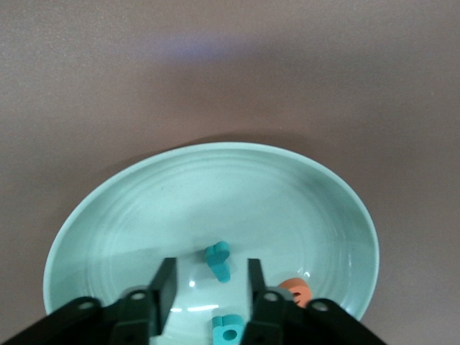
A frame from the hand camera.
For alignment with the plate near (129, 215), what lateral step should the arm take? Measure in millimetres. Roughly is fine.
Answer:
Around 49 mm to the left.
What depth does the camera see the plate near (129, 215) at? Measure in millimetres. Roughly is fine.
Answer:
The depth is 162 mm.
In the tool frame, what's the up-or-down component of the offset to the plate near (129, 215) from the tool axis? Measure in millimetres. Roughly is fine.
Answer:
Looks like 35 mm up.
